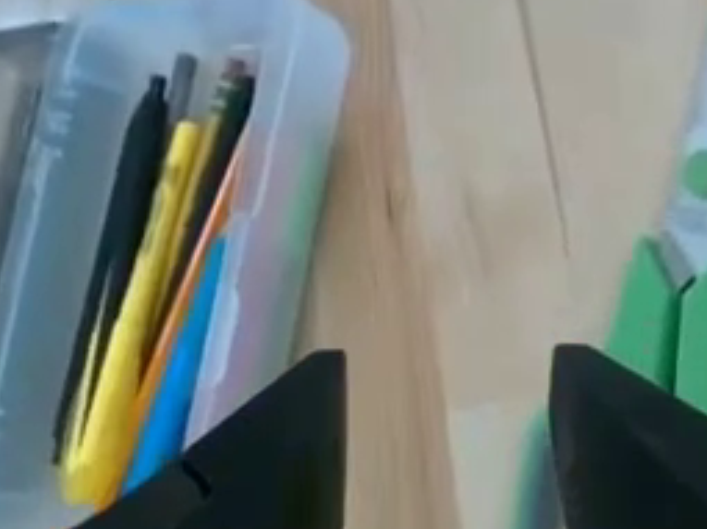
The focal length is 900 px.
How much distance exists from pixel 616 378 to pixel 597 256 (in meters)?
0.123

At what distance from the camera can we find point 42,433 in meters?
0.354

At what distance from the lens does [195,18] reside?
0.313 metres

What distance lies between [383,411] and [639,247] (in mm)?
89

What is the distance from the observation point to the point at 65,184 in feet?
1.139

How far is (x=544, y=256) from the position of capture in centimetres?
22.3

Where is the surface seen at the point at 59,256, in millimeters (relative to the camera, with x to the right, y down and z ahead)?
(-113, -3, 349)

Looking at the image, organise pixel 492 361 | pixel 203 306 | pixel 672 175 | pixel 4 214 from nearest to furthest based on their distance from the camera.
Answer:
pixel 672 175
pixel 492 361
pixel 203 306
pixel 4 214

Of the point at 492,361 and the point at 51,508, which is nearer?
the point at 492,361

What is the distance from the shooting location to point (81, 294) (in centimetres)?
35.5

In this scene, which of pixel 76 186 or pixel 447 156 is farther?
pixel 76 186

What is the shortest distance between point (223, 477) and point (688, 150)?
15.7 centimetres

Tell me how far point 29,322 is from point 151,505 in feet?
0.980

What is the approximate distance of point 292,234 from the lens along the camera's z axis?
26.6 centimetres

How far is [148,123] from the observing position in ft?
1.108

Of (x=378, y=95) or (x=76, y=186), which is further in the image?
(x=76, y=186)

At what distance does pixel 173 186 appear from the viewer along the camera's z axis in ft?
1.039

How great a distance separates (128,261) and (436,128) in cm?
13.3

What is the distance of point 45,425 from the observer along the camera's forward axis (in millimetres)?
354

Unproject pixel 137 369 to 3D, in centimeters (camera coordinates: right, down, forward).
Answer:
(-7.4, 3.6, 30.9)

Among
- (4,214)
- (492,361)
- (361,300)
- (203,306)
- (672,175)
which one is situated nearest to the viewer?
(672,175)

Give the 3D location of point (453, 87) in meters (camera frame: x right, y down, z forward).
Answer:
(0.028, -0.051, 0.254)
